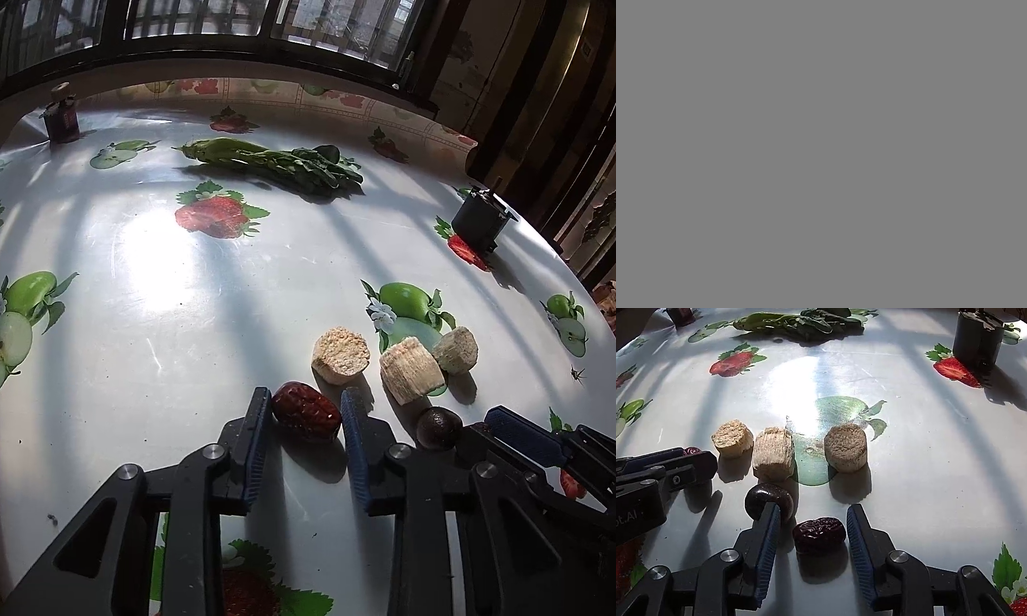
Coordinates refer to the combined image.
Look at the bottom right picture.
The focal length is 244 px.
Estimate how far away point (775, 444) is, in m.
0.144
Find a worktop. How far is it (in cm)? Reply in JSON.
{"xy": [894, 410], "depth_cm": 18.7}
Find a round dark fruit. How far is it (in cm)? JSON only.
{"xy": [769, 499], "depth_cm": 12.9}
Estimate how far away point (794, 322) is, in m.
0.298
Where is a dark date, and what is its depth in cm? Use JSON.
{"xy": [819, 535], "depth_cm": 11.5}
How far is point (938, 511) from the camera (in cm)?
12.6
